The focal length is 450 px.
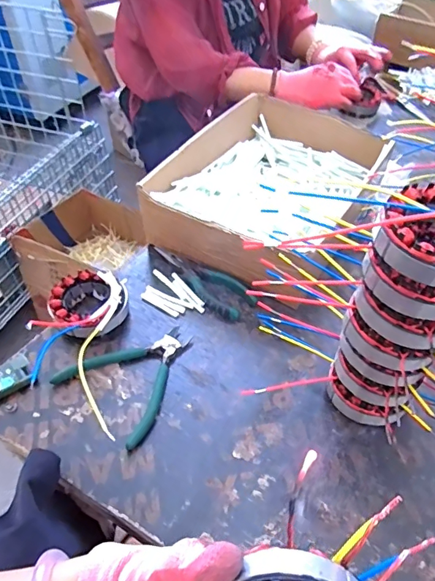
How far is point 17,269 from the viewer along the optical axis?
1.137 metres

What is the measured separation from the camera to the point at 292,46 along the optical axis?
1.096m

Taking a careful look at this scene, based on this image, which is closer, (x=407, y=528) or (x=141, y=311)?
(x=407, y=528)

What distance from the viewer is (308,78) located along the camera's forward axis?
33.80 inches

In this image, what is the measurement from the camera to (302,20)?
1.082m

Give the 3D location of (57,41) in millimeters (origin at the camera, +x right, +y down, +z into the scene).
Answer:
(-391, -601, 1225)

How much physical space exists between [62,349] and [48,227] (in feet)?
2.332

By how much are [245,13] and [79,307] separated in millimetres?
750

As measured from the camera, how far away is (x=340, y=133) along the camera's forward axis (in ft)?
2.564

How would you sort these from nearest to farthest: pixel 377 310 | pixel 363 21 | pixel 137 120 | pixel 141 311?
pixel 377 310 → pixel 141 311 → pixel 137 120 → pixel 363 21

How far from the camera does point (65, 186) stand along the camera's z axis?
124.2 cm

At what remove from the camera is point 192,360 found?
1.654ft

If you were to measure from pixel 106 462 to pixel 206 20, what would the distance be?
2.762 feet

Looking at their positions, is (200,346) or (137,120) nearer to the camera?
(200,346)

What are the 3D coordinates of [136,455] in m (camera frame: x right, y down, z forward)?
(-0.078, 0.162, 0.425)

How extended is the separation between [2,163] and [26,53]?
451 millimetres

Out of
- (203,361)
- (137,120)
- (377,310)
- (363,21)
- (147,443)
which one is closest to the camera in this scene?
(377,310)

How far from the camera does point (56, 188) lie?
1209 millimetres

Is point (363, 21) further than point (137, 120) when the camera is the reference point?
Yes

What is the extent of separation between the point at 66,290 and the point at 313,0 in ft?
5.621

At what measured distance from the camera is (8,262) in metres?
1.113

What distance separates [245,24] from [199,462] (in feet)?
2.945

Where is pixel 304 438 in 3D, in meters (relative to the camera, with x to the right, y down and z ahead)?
(0.087, 0.150, 0.434)
